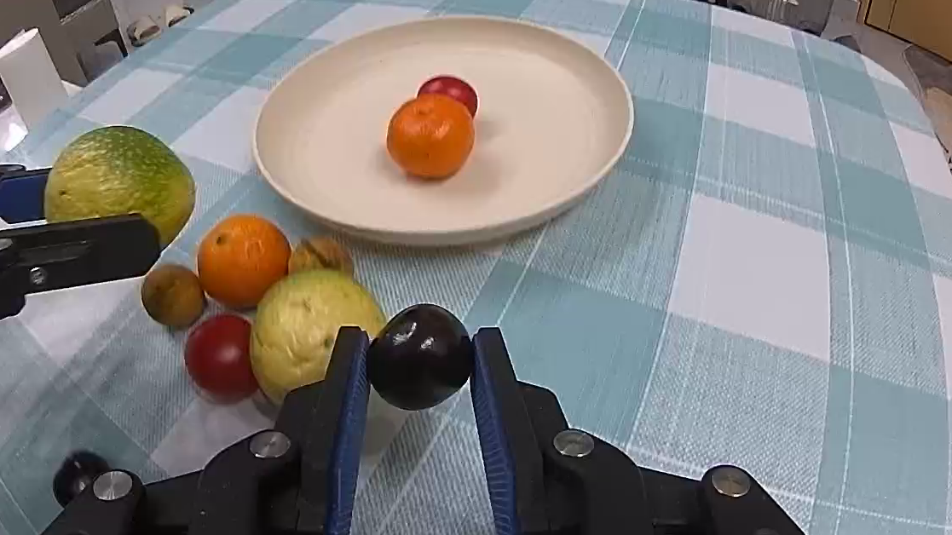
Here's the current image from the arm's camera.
Question: Suppose the image is a map with north at the bottom. Is the dark plum north of the small red fruit at pixel (449, 89)?
Answer: yes

Question: To switch this shot from landscape to portrait, suppose you rotate it a quarter turn to the right, clockwise. Would the dark plum then sit below or above the small brownish fruit at pixel (174, 296)?
Answer: below

Question: If a photographer sorted just the small brownish fruit at pixel (174, 296) and the dark plum into near and far layers, would the dark plum go in the foreground or the background?
Answer: the foreground

Question: For someone looking through this camera's viewfinder, is the small brownish fruit at pixel (174, 296) on their right or left?
Answer: left

